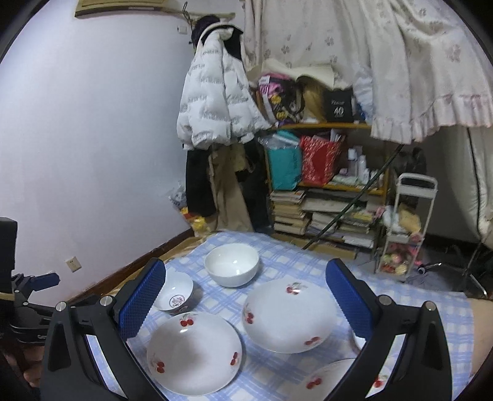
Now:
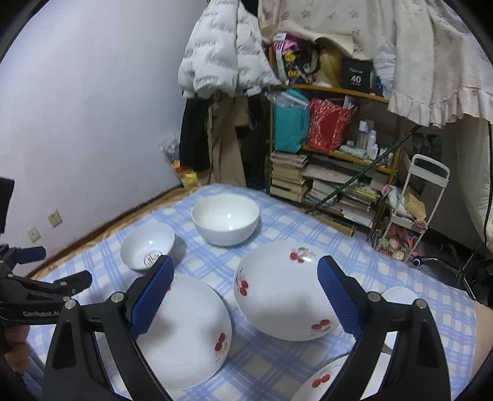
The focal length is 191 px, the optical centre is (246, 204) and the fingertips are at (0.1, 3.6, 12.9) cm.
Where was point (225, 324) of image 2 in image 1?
[237, 345]
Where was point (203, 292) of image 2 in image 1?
[218, 323]
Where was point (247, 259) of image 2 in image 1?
[252, 296]
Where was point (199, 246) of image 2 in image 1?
[213, 288]
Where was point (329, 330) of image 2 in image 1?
[319, 344]
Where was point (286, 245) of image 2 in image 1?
[282, 282]
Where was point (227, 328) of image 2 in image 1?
[238, 349]
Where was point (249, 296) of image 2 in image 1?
[254, 324]
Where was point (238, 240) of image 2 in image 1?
[244, 281]
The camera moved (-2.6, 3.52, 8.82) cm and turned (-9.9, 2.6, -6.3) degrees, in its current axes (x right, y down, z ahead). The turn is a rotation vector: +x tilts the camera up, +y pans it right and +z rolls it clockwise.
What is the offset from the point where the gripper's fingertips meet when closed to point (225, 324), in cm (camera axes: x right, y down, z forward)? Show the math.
Same point in image 1: (237, 345)
Lens distortion: too large to triangulate
Depth ≈ 21.4 cm
Right of the camera ≈ -2.7 cm
Down from the camera ≈ 15.8 cm
From the fingertips = (right, down, depth) - fingertips = (-2.7, 15.8, 21.4) - (0.1, 3.6, 12.9) = (-2.8, 12.2, 8.5) cm
Between the fingers? no
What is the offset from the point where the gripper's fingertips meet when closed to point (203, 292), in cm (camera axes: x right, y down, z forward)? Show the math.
Same point in image 1: (218, 323)
Lens distortion: too large to triangulate
Depth ≈ 26.9 cm
Right of the camera ≈ -6.6 cm
Down from the camera ≈ 13.7 cm
From the fingertips = (right, down, depth) - fingertips = (-6.6, 13.7, 26.9) - (0.1, 3.6, 12.9) = (-6.7, 10.1, 14.0) cm
Between the fingers? no
